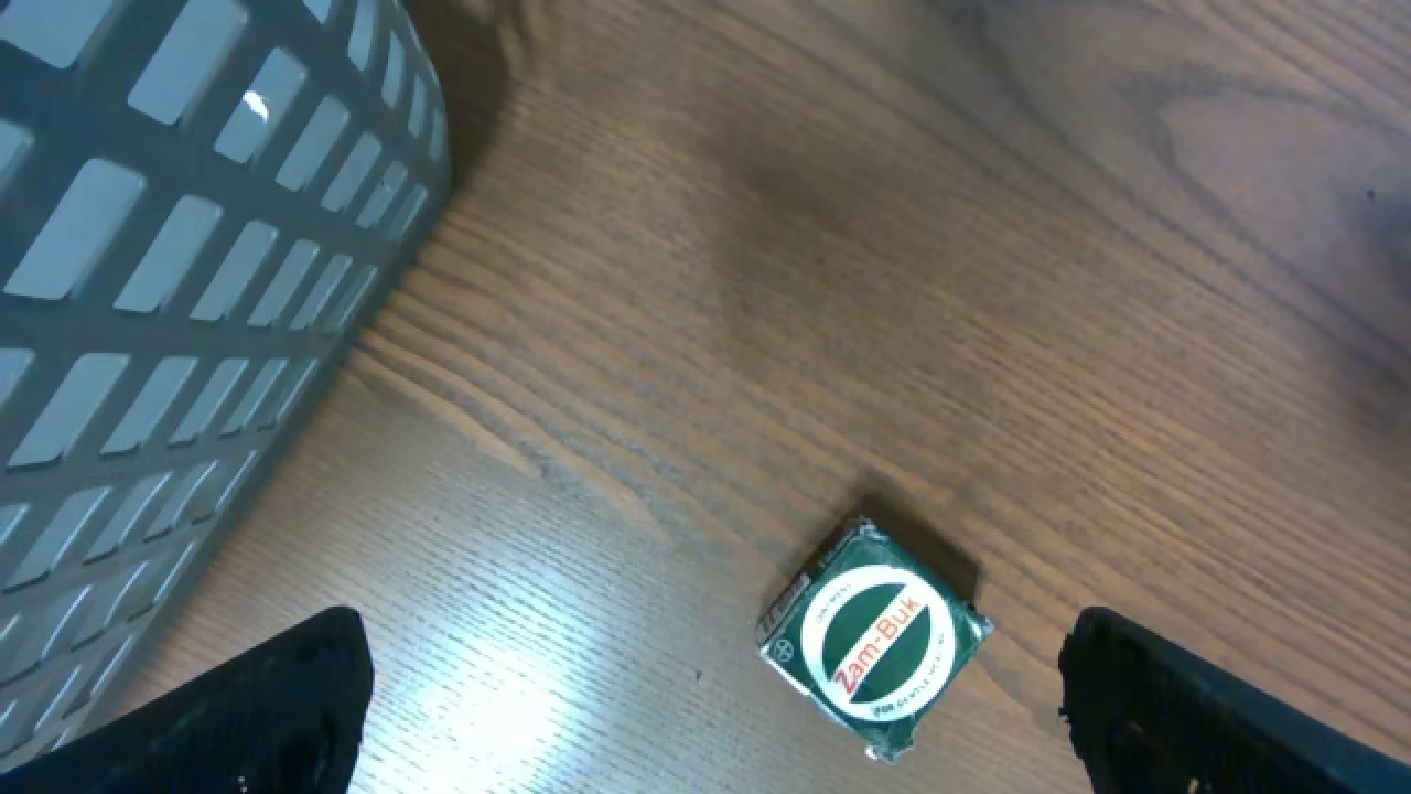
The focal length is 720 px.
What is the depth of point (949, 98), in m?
0.29
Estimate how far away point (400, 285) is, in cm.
28.9
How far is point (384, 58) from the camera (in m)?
0.18
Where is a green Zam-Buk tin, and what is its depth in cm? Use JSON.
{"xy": [869, 636], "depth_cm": 26.1}
